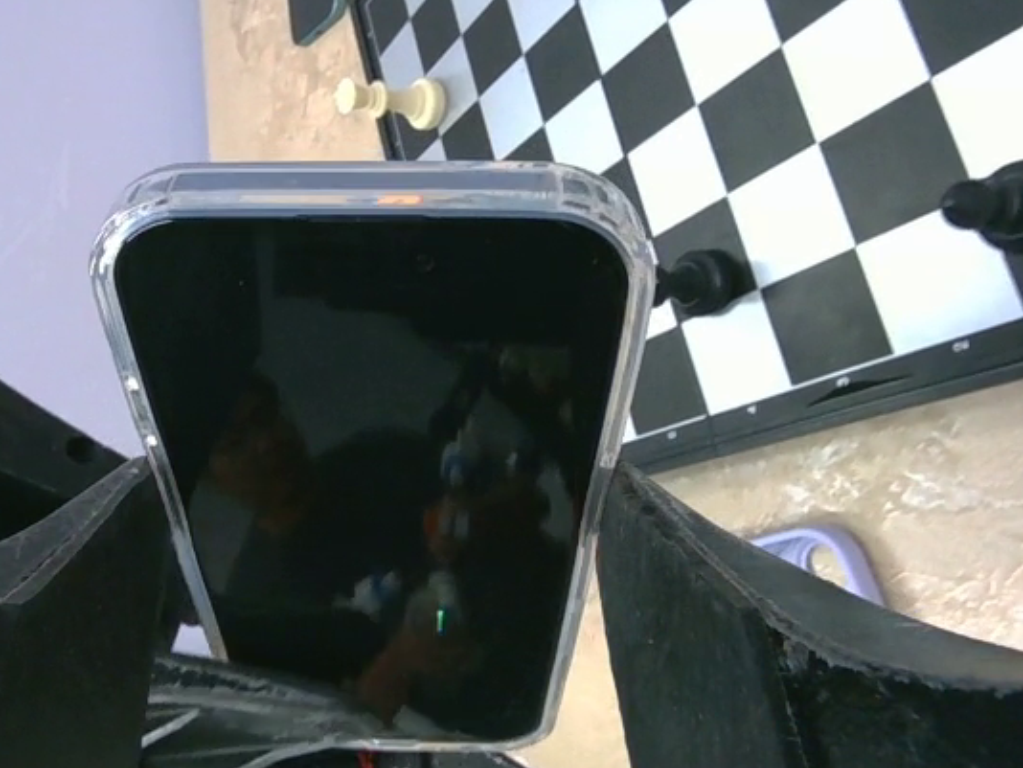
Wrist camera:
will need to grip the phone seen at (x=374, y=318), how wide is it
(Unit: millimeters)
72 millimeters
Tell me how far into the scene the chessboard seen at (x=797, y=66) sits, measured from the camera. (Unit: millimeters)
265 millimeters
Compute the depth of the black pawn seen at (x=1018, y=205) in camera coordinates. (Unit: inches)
7.9 inches
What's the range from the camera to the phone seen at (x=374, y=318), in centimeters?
11.2 centimeters
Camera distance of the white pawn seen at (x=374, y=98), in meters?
0.410 meters
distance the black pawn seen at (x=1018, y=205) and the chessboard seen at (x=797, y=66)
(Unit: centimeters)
9.0 centimeters
